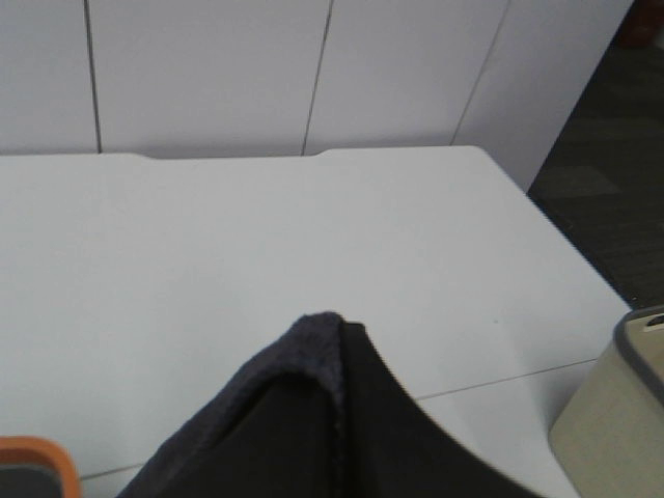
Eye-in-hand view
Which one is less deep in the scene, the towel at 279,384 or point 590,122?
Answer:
the towel at 279,384
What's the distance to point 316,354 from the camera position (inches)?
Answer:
3.9 inches
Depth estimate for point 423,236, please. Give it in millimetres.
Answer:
958 millimetres
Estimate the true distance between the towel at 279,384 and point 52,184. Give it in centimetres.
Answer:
92.6 centimetres
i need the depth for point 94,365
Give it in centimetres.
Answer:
63.9 centimetres
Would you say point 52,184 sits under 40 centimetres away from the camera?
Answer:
no
